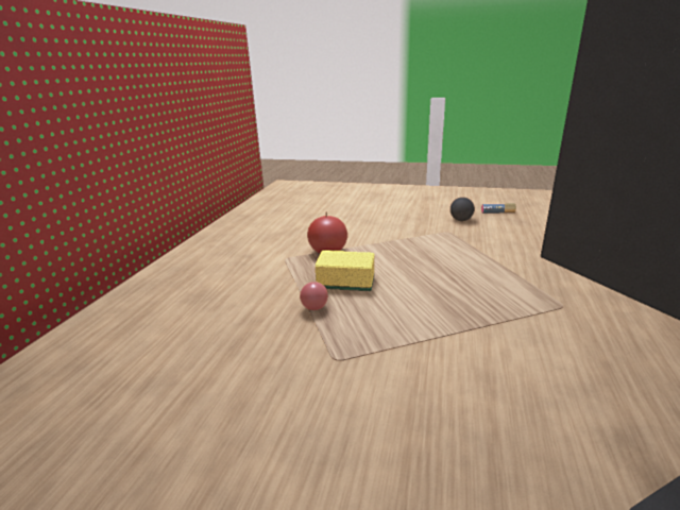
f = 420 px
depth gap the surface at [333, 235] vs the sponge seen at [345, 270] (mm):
96
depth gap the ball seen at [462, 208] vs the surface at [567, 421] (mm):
464
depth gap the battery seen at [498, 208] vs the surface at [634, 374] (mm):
466
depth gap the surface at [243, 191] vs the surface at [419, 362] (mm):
690
